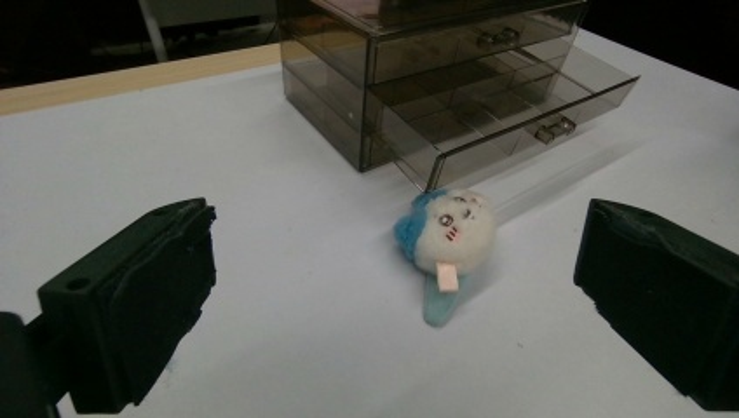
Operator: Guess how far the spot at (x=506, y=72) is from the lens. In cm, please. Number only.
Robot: 31.7
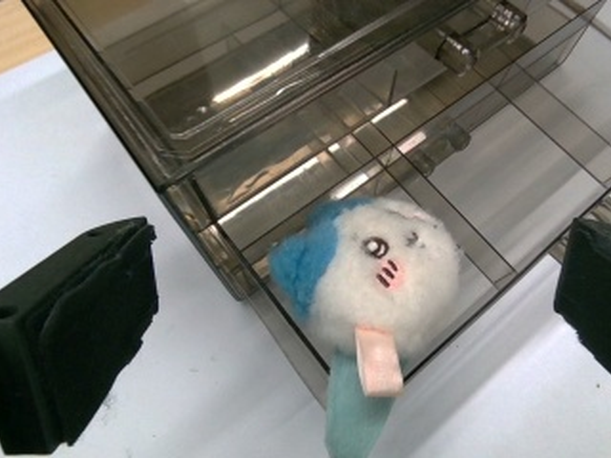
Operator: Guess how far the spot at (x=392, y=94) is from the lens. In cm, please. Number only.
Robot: 13.8
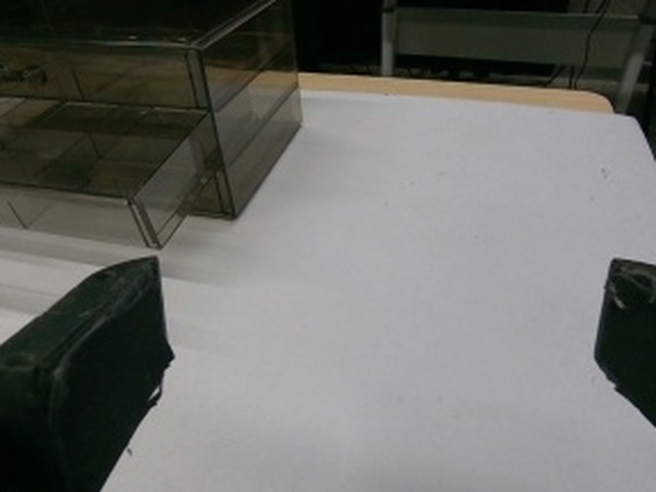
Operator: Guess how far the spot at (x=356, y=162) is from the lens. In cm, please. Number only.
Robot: 35.0
